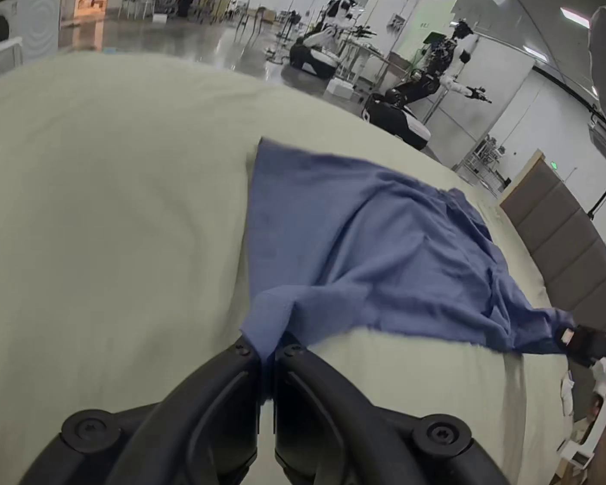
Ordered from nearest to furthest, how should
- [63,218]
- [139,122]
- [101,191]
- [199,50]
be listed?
[63,218] < [101,191] < [139,122] < [199,50]

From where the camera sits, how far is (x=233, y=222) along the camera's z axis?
0.222 meters

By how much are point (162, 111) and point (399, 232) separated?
0.370 meters

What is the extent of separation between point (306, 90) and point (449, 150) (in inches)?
71.29

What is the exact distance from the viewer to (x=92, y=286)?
0.127 meters

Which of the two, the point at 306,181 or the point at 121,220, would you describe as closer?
the point at 121,220

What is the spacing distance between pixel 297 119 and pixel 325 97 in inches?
97.22

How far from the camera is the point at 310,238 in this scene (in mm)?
210

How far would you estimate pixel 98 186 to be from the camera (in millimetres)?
173

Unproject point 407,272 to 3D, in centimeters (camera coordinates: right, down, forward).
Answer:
(11.2, 3.2, 24.9)

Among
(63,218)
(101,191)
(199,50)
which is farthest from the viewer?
(199,50)

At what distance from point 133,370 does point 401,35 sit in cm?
620.1

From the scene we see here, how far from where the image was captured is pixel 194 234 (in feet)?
0.635

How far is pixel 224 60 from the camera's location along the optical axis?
2.184 metres

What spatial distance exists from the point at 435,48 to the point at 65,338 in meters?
2.759

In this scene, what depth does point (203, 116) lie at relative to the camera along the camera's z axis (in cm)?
32.1

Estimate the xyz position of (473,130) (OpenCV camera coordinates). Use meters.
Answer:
(1.930, -1.170, 2.109)

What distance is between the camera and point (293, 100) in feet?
1.757

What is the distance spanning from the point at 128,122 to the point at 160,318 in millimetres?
276

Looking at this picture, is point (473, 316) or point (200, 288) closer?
point (200, 288)

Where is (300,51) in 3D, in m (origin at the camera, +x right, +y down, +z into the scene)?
(0.060, -2.682, 2.753)

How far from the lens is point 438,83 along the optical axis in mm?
1801
